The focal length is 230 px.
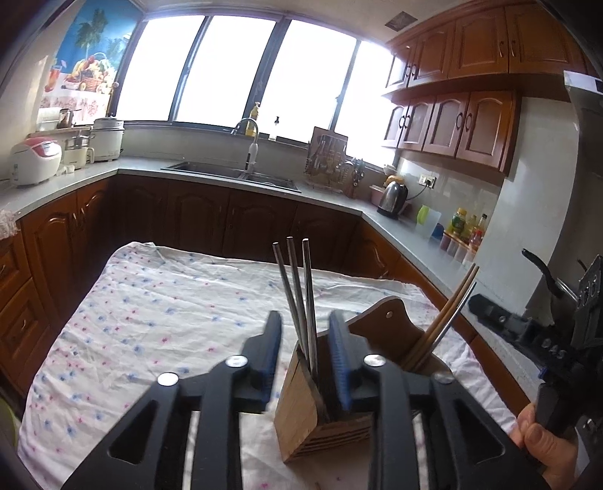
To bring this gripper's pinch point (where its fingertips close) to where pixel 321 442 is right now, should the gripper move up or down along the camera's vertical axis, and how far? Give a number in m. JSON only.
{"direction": "down", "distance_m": 0.120}

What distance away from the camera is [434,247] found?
1.02 m

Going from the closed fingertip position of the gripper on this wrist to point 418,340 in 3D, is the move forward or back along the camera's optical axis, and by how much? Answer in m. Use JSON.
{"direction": "forward", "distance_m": 0.076}

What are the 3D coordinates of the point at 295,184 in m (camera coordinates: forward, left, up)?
(1.439, 0.063, 0.471)

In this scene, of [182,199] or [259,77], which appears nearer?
[182,199]

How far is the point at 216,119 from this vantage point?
149.7cm

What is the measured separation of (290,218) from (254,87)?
117.2 centimetres

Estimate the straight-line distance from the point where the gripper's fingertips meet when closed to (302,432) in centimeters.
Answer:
9.8

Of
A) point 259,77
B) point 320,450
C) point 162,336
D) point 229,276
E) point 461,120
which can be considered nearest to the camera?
point 320,450

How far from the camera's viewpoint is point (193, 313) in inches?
13.01

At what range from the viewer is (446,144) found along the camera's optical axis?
3.173 feet

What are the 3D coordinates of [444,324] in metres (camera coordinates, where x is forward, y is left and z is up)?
(0.203, -0.144, -0.069)

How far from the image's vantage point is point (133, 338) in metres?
0.24

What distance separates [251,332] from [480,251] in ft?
3.17

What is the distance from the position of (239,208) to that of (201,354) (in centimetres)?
97.6

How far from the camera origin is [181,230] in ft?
3.71

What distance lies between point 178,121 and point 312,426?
78.27 inches

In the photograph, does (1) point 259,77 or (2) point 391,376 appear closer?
(2) point 391,376

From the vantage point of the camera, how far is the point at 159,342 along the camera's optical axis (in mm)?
257

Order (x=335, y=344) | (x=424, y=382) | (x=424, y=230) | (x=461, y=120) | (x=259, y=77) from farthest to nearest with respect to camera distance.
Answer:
(x=259, y=77) > (x=424, y=230) > (x=461, y=120) > (x=335, y=344) > (x=424, y=382)

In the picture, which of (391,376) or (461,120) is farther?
(461,120)

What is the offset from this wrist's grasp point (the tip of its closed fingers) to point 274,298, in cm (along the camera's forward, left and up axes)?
(29.3, 5.7, -4.0)

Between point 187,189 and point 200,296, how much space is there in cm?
88.8

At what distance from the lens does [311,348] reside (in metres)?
0.15

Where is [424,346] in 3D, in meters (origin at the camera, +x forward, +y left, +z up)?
(0.202, -0.121, -0.091)

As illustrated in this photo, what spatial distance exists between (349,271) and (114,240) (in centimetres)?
143.6

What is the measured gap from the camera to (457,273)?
29.24 inches
